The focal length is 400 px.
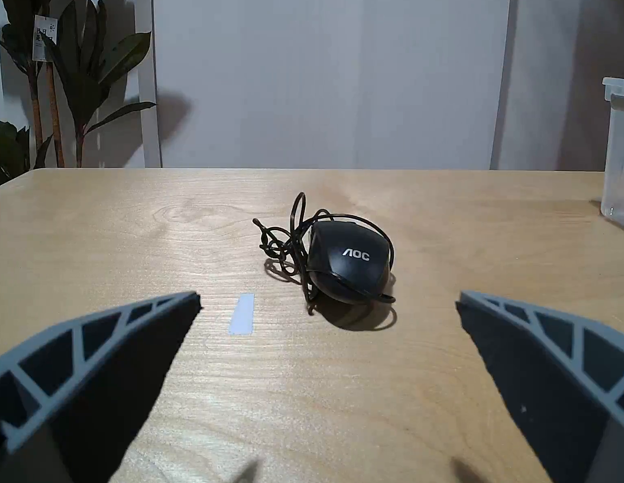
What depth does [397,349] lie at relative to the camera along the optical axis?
0.759 ft

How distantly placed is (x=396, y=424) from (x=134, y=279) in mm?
215

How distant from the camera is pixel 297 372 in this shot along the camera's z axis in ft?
0.710

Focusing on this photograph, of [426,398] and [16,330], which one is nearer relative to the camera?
[426,398]

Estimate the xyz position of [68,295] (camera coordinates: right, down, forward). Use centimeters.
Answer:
(-17.3, 4.1, 27.8)

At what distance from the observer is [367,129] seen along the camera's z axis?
139.6 cm

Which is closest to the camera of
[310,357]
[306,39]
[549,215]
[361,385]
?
[361,385]

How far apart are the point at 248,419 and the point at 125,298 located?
0.141 m

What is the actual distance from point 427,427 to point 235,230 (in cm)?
25.5

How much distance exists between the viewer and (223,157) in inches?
61.15

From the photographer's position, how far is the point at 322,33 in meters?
1.381

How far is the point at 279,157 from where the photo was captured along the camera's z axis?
156.7 centimetres

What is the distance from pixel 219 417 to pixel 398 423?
3.26 inches

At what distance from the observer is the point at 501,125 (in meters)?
1.601

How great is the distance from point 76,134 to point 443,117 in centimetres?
129.3

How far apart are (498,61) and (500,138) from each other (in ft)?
1.363

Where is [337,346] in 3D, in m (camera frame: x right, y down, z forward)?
(0.015, 0.062, 0.235)

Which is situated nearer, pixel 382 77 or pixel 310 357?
pixel 310 357

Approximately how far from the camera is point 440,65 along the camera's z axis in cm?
129.6

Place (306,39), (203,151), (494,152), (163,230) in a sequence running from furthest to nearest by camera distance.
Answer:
(494,152) > (203,151) > (306,39) > (163,230)

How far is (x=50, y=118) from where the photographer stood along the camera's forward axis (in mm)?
1203

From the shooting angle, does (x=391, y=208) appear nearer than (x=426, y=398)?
No

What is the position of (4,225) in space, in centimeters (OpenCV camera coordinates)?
(-31.6, -1.0, 38.0)
